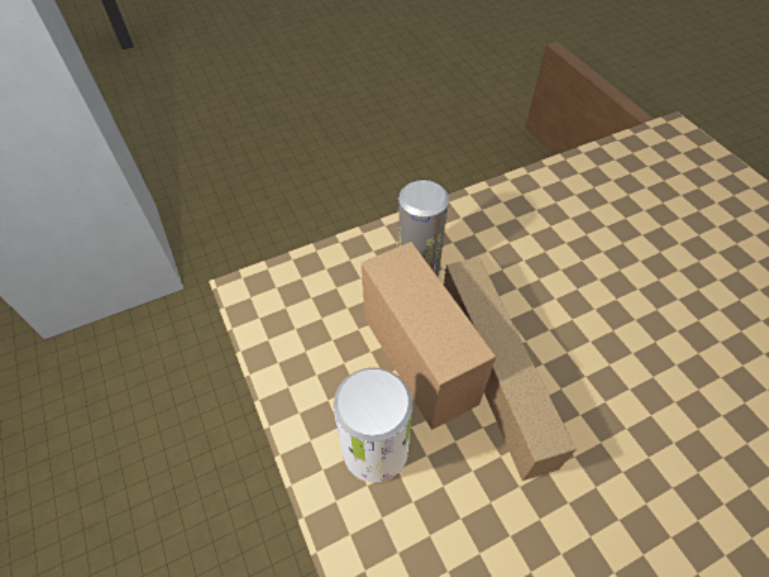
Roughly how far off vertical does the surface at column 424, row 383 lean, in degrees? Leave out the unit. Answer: 0
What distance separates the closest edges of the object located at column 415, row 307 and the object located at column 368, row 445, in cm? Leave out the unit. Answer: 3
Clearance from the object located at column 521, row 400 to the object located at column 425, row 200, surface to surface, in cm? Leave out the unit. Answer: 2
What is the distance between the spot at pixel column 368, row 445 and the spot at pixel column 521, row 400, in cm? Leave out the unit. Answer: 16
